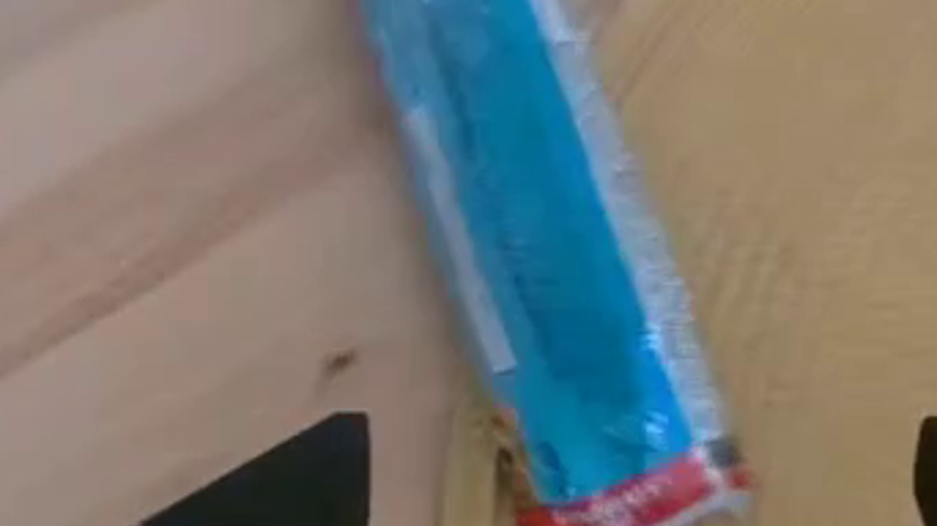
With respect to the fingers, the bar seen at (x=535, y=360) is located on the left.
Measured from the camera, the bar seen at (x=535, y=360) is six inches away.
